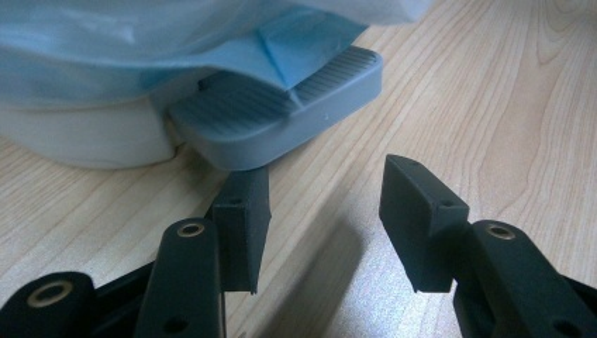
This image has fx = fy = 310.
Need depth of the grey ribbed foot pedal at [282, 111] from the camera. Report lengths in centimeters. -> About 8.5 cm.
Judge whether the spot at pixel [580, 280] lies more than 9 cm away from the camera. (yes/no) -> Yes.
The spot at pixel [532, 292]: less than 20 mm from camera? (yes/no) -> No.
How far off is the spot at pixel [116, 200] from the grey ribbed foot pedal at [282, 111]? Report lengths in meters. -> About 0.068 m.
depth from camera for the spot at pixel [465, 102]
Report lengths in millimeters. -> About 158 mm.
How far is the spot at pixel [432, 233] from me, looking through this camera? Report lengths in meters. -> About 0.069 m.
